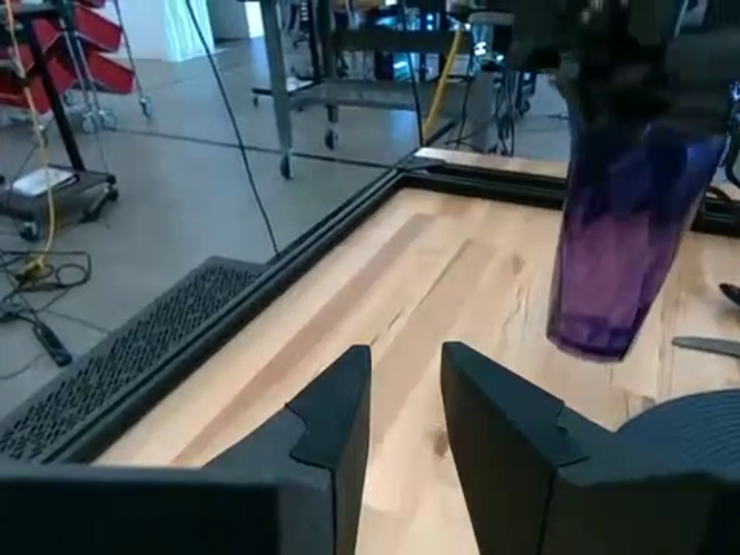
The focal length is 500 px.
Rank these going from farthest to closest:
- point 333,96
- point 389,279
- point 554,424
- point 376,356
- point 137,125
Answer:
1. point 137,125
2. point 333,96
3. point 389,279
4. point 376,356
5. point 554,424

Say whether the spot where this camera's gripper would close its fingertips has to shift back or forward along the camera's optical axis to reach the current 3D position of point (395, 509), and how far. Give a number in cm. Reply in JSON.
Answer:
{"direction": "forward", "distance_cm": 21.4}

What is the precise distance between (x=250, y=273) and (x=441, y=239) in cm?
49.1

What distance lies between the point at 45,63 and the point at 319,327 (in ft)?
9.99

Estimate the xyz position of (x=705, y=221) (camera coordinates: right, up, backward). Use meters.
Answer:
(0.412, 0.069, -0.613)

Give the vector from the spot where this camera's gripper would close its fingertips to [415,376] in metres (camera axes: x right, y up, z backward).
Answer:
(0.030, -0.064, -0.316)

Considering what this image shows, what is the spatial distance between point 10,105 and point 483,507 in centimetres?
452.7

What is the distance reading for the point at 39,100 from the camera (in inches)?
130.19

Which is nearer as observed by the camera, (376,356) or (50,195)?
(376,356)

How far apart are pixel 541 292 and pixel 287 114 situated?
287.2 cm

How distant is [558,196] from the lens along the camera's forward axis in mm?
685

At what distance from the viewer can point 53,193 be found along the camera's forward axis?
259.4 centimetres

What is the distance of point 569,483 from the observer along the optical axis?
0.06m

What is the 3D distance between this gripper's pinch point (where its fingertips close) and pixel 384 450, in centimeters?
27.4

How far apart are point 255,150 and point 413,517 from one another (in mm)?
3419

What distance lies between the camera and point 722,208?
2.063ft

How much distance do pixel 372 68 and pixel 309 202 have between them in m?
1.40

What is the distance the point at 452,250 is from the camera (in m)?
0.60

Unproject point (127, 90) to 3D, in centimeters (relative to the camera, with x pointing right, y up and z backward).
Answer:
(-205.1, 158.2, -417.8)

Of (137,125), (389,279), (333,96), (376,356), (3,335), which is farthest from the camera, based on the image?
(137,125)

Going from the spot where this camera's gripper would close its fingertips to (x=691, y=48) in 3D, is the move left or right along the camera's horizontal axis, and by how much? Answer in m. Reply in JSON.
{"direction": "right", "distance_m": 0.163}

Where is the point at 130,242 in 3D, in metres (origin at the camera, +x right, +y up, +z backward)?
(-1.166, 0.169, -2.406)

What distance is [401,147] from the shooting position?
11.162 ft

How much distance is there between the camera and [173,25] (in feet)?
17.29

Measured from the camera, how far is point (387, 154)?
129.79 inches

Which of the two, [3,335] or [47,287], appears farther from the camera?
[47,287]

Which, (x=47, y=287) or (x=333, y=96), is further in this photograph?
(x=333, y=96)
